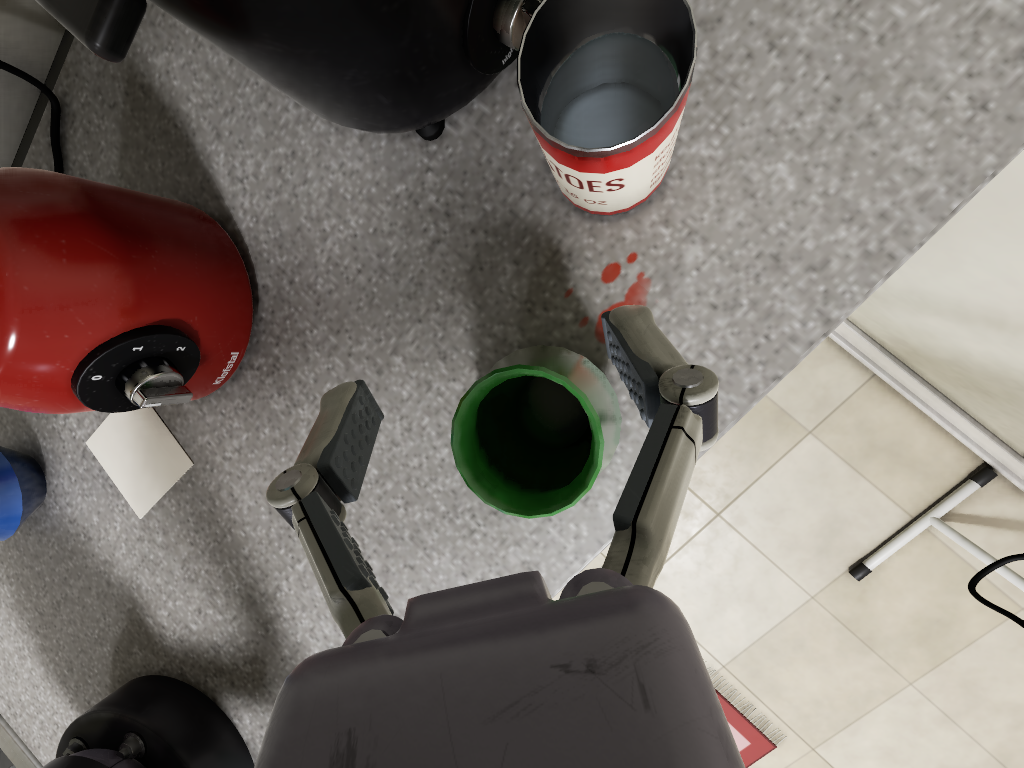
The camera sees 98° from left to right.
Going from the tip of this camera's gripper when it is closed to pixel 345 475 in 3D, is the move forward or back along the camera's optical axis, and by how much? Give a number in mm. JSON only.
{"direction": "back", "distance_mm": 19}

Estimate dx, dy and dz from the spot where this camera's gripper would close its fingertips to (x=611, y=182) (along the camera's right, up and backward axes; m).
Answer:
(0.058, 0.102, -0.098)

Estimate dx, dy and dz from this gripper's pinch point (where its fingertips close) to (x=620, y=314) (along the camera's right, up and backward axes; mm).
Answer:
(37, 18, 8)

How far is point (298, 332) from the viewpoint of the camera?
365mm

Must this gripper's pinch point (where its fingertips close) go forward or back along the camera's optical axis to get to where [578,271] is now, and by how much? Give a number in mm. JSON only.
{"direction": "forward", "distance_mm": 174}

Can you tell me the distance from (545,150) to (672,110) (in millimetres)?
62

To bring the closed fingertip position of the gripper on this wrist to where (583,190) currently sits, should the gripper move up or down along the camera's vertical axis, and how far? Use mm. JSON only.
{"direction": "up", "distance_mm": 106}

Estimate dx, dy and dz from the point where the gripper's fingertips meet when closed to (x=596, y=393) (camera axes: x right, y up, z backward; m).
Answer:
(0.054, -0.006, -0.116)

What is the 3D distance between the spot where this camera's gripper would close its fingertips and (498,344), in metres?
0.196

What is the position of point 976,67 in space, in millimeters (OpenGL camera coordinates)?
(252, 172, -240)

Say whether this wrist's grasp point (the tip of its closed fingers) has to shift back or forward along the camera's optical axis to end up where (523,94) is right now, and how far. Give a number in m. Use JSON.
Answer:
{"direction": "forward", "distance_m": 0.065}

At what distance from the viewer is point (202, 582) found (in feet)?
1.389

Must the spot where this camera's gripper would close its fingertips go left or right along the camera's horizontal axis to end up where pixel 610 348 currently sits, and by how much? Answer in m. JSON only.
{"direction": "right", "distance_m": 0.035}

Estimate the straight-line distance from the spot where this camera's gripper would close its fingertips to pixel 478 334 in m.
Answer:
0.201

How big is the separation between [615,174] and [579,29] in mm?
72

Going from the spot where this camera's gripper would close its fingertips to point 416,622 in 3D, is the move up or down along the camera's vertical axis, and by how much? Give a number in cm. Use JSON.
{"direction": "down", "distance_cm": 3.4}

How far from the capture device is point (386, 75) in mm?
239

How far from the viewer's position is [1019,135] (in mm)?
239

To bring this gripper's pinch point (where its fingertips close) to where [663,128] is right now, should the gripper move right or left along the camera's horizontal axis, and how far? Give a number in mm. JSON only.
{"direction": "right", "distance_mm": 72}

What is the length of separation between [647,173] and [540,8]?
3.49 inches
